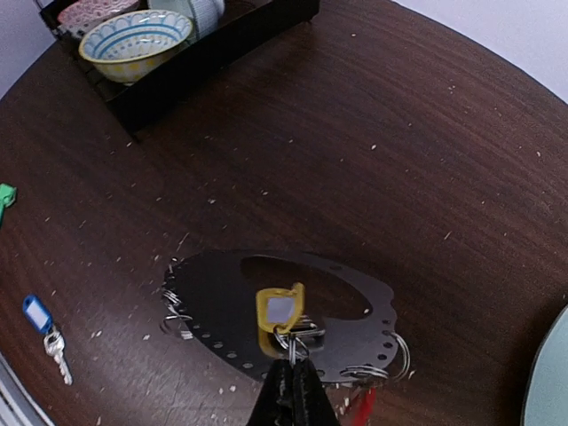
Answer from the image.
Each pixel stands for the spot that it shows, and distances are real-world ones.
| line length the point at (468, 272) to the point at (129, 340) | 300 mm. |
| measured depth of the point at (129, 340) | 215 mm. |
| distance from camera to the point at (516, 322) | 211 mm. |
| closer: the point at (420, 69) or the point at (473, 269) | The point at (473, 269). |
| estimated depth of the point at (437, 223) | 248 mm. |
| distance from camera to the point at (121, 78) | 248 mm. |
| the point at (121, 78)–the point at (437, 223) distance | 333 mm. |
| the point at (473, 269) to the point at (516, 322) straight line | 73 mm. |
